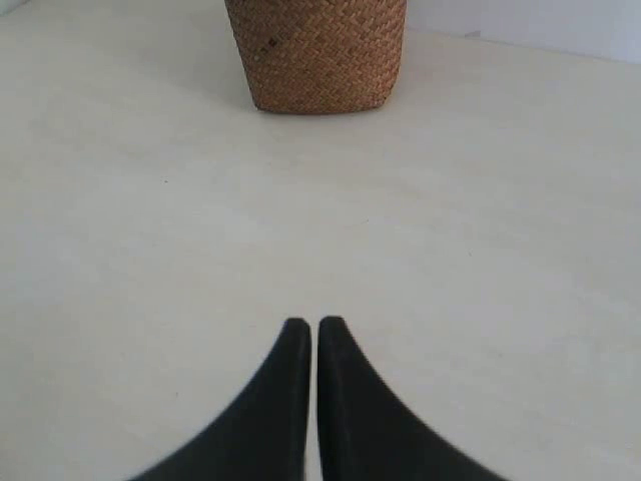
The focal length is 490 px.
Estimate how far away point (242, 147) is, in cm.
57.7
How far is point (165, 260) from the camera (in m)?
0.47
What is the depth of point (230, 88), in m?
0.66
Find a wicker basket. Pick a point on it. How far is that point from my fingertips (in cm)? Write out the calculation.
Where the fingertips would meet: pixel (317, 350), depth: about 12.0 cm
Wicker basket: pixel (316, 55), depth: about 52.6 cm
Ahead = object depth - fingertip depth = 52.6 - 12.0 = 40.6 cm
Right of the fingertips: about -0.2 cm
Down from the fingertips: about -20.6 cm
Straight-line distance = sqrt(ahead^2 + right^2 + down^2) = sqrt(40.6^2 + (-0.2)^2 + (-20.6)^2) = 45.5 cm
